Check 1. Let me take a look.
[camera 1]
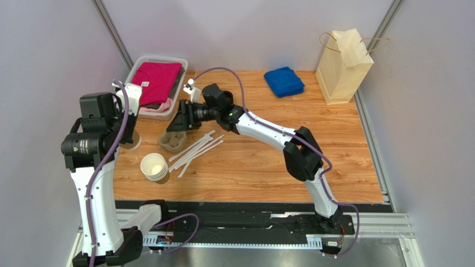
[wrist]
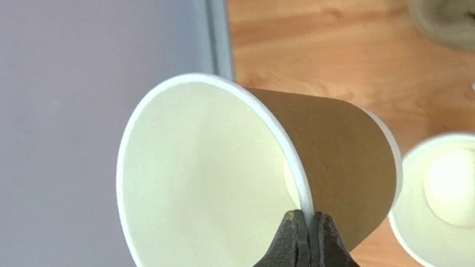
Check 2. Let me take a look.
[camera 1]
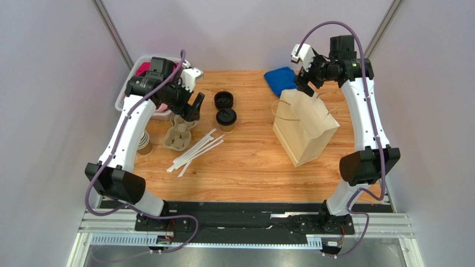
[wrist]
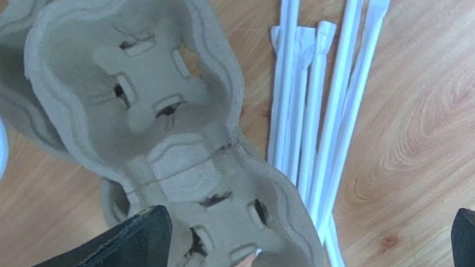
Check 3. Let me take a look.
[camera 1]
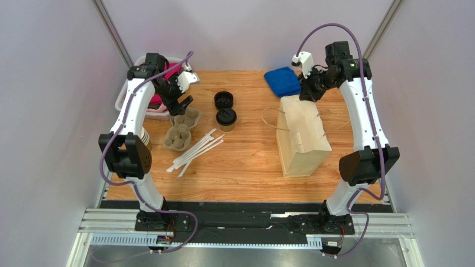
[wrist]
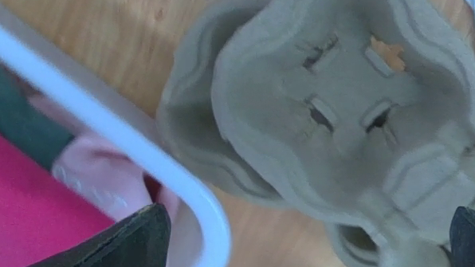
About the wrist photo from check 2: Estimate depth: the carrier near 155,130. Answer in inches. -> 12.6
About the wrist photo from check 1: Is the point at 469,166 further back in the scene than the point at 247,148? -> yep
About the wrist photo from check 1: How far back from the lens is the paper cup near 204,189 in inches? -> 8.1
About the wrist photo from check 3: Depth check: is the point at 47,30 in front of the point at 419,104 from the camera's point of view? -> nope
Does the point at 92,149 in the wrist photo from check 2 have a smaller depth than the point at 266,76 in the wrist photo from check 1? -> yep
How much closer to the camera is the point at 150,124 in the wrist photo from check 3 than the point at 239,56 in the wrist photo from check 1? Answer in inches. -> 7.7
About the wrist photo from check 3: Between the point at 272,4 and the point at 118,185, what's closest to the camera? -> point at 272,4
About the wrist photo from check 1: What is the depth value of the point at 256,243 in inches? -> 8.1
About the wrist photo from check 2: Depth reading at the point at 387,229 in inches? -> 15.7
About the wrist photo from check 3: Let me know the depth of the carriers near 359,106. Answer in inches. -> 10.3
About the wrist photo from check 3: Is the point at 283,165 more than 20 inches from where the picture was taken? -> nope
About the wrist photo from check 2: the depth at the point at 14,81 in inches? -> 13.5
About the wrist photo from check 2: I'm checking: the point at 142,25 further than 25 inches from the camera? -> nope
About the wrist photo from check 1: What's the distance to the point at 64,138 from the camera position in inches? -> 16.6
